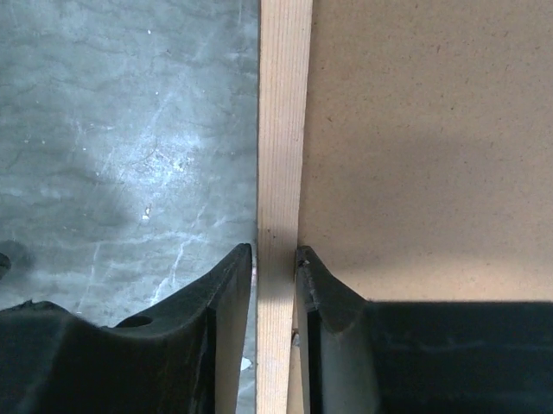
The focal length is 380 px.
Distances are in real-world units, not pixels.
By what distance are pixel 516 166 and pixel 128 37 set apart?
0.496 ft

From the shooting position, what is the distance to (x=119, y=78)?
128 mm

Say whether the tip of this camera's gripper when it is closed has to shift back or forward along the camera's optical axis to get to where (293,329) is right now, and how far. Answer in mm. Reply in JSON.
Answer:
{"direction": "forward", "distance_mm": 23}

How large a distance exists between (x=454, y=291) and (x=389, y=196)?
0.063m

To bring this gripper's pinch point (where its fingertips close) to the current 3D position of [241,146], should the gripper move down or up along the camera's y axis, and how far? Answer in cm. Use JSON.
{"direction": "up", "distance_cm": 4.1}

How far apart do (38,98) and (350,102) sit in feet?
0.352

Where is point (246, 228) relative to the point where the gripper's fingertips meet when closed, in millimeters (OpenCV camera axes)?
(-11, -9, 8)

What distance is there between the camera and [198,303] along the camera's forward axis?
8.6 cm

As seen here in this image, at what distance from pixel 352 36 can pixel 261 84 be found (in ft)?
0.111

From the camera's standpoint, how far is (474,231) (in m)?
0.159

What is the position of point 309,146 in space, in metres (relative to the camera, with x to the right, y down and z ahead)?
(0.012, -0.022, 0.137)

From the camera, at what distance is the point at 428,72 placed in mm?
128

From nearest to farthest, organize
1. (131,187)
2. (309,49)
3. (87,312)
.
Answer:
(309,49)
(131,187)
(87,312)

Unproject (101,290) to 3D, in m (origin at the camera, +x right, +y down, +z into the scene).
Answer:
(-0.077, 0.037, 0.167)

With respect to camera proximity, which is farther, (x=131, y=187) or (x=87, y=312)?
(x=87, y=312)

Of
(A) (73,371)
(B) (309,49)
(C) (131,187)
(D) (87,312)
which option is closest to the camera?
(A) (73,371)

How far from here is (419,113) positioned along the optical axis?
135 mm

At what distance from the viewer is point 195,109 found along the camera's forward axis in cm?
13.4

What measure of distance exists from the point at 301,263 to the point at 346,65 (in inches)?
2.69

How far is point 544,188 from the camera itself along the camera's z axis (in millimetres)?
151

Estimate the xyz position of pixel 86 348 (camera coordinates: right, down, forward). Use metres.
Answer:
(-0.018, 0.014, 0.037)

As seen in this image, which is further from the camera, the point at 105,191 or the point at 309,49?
the point at 105,191

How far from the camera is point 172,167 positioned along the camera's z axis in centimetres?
14.3

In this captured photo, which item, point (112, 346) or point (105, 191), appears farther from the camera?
point (105, 191)

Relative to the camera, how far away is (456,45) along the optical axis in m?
0.125

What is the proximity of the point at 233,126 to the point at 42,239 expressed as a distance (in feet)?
0.299

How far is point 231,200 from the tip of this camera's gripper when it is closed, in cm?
2.7
